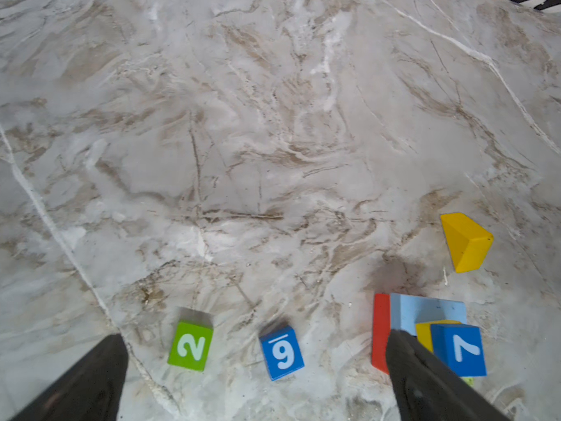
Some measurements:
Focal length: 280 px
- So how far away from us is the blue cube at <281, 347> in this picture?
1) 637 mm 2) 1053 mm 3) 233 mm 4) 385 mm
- 3
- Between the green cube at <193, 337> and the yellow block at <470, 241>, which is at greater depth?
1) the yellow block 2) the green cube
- 1
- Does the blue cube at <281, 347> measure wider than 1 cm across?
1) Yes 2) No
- 1
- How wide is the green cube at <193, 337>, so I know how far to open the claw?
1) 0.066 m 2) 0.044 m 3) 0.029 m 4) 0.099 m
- 3
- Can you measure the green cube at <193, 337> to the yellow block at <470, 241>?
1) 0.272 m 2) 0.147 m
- 1
